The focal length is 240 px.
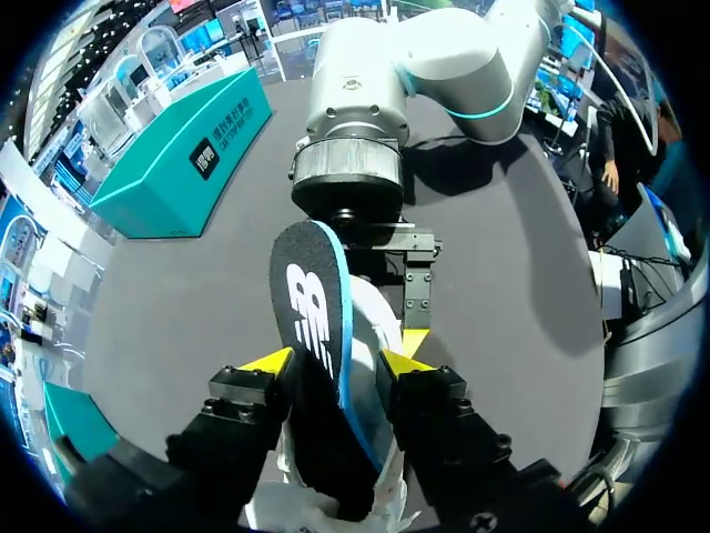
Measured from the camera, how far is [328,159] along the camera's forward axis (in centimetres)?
11.1

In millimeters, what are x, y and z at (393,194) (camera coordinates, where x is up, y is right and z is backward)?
(38, 25, -121)

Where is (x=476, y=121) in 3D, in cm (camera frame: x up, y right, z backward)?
(15.4, 13.8, -18.9)

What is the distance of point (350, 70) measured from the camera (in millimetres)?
153

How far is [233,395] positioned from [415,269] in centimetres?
14.5

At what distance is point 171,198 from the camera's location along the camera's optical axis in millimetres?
246

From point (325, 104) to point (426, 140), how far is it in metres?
0.25

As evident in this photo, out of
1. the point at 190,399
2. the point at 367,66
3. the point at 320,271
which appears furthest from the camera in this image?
the point at 190,399

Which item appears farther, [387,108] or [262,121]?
[262,121]

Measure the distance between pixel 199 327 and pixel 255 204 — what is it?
0.19 metres

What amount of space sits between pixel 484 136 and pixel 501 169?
125 mm

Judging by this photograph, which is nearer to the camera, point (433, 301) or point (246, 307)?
point (433, 301)

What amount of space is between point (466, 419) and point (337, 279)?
0.07 metres

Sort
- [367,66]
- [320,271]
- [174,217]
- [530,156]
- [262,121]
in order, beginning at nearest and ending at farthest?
[320,271]
[367,66]
[174,217]
[530,156]
[262,121]

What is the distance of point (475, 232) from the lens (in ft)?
0.84

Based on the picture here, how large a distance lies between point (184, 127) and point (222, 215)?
0.524 ft

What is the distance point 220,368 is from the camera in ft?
0.74

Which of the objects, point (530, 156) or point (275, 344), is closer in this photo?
point (275, 344)

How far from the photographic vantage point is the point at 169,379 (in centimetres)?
22.3

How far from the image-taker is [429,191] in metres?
0.29

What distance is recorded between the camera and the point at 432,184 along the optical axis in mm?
296

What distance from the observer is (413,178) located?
1.000 feet

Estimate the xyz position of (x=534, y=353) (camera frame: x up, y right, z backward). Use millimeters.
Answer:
(-96, 204, -182)
